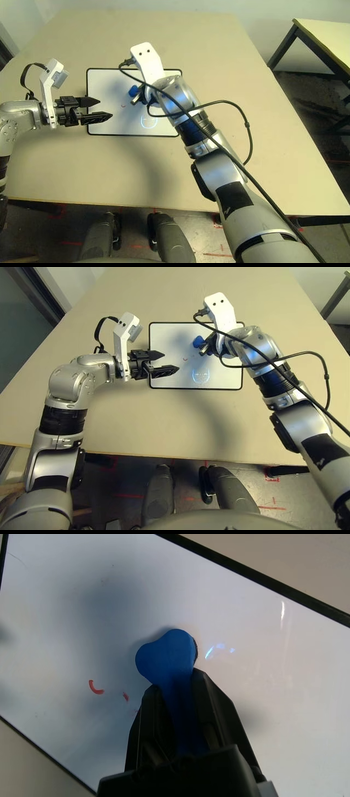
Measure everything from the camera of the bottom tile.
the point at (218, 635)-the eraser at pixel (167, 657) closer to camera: the eraser at pixel (167, 657)
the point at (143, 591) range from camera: 0.152 m
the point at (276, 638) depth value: 0.137 m
